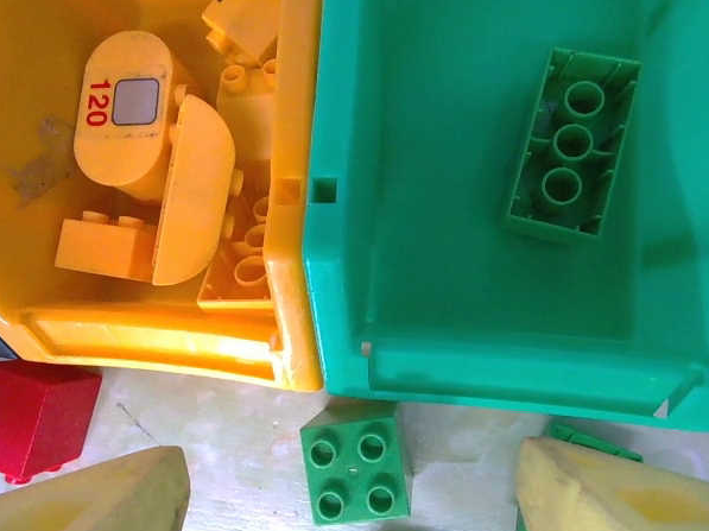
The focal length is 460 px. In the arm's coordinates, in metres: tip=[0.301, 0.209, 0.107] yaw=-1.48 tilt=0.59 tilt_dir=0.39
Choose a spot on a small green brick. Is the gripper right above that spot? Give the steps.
Small green brick: at (354, 446)
Going straight down, the gripper lands at: (385, 418)
Offset right in the image ~ -0.011 m
Offset up in the image ~ -0.009 m
Image right, in the arm's axes = (cos(yaw), sin(yaw)) = (cos(-1.48), sin(-1.48)) = (0.091, -0.996)
Image up, in the arm's axes = (-sin(yaw), cos(yaw)) = (0.996, 0.091)
Move = offset right * image right + offset up * image up = -0.011 * (0.091, -0.996) + (-0.009) * (0.996, 0.091) = (-0.010, 0.010) m
Goal = tip + move = (0.301, 0.209) + (-0.010, 0.010) = (0.291, 0.219) m
Distance to move = sqrt((-0.010)**2 + 0.010**2) = 0.014 m
Lined up (within 0.02 m)? 0.014 < 0.02, so yes
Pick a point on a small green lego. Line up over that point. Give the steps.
Small green lego: at (573, 149)
Going straight down, the gripper lands at: (385, 418)
Offset right in the image ~ 0.069 m
Offset up in the image ~ 0.091 m
Image right, in the arm's axes = (cos(yaw), sin(yaw)) = (cos(-1.48), sin(-1.48)) = (0.091, -0.996)
Image up, in the arm's axes = (-sin(yaw), cos(yaw)) = (0.996, 0.091)
Move = offset right * image right + offset up * image up = 0.069 * (0.091, -0.996) + 0.091 * (0.996, 0.091) = (0.097, -0.060) m
Goal = tip + move = (0.301, 0.209) + (0.097, -0.060) = (0.398, 0.149) m
Distance to move = sqrt(0.097**2 + (-0.060)**2) = 0.114 m
Lined up already (within 0.02 m)? 0.114 >= 0.02, so no
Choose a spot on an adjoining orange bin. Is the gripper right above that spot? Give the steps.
Adjoining orange bin: at (26, 50)
Going straight down, the gripper lands at: (385, 418)
Offset right in the image ~ -0.118 m
Offset up in the image ~ 0.129 m
Image right, in the arm's axes = (cos(yaw), sin(yaw)) = (cos(-1.48), sin(-1.48)) = (0.091, -0.996)
Image up, in the arm's axes = (-sin(yaw), cos(yaw)) = (0.996, 0.091)
Move = offset right * image right + offset up * image up = -0.118 * (0.091, -0.996) + 0.129 * (0.996, 0.091) = (0.118, 0.129) m
Goal = tip + move = (0.301, 0.209) + (0.118, 0.129) = (0.419, 0.338) m
Distance to move = sqrt(0.118**2 + 0.129**2) = 0.175 m
Lined up (within 0.02 m)? 0.175 >= 0.02, so no
